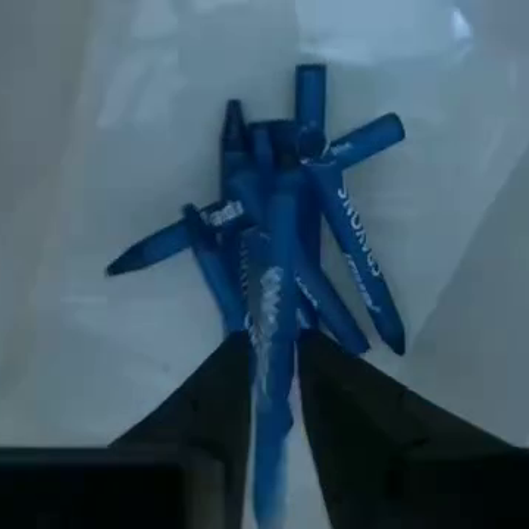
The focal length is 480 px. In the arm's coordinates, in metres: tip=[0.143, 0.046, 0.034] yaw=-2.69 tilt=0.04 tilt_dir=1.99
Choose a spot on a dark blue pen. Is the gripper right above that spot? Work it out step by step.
Dark blue pen: pixel (266, 331)
Going straight down, the gripper lands at: (270, 335)
Gap right in the picture ~ -0.001 m
Gap up in the picture ~ 0.000 m
Picture right, in the arm's axes = (cos(yaw), sin(yaw)) = (cos(-2.69), sin(-2.69)) = (-0.900, -0.436)
Picture up, in the arm's axes = (-sin(yaw), cos(yaw)) = (0.436, -0.900)
Move = gap right * picture right + gap up * picture up = -0.001 * (-0.900, -0.436) + 0.000 * (0.436, -0.900) = (0.001, 0.000) m
Goal = tip + move = (0.143, 0.046) + (0.001, 0.000) = (0.144, 0.046) m
Distance to move = sqrt(0.001**2 + 0.000**2) = 0.001 m
Lined up (within 0.02 m)? 0.001 < 0.02, so yes
